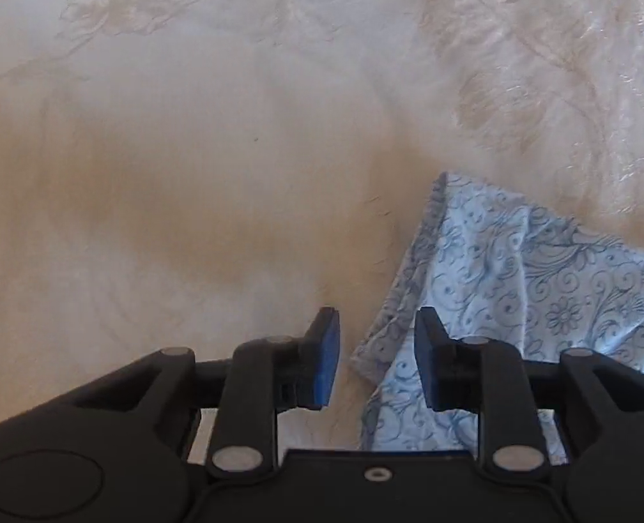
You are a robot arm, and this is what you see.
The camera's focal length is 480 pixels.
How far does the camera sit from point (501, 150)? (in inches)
~9.0 inches
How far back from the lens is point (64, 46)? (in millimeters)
~246 millimeters
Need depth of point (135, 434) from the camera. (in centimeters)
~6.8 centimeters
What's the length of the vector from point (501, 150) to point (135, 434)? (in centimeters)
~21.9 centimeters
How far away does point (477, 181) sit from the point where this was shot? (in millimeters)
~218 millimeters
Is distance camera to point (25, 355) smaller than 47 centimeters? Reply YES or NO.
YES
